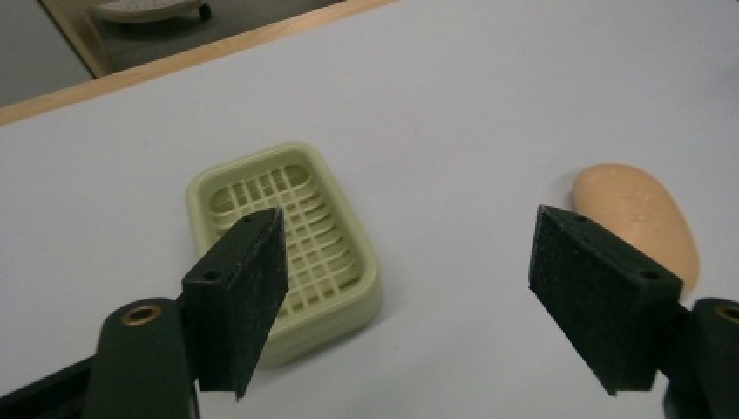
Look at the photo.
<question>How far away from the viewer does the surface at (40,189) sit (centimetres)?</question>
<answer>It's about 27.5 centimetres away.</answer>
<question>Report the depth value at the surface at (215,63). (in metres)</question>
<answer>Depth: 0.364 metres.</answer>
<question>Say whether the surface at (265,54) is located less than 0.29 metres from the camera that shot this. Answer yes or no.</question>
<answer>no</answer>
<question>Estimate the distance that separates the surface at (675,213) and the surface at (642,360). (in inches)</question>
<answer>It's about 7.7 inches.</answer>
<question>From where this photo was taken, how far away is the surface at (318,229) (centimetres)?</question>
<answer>Depth: 22.9 centimetres.</answer>
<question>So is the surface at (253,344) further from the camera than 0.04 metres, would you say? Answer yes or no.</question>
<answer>yes</answer>
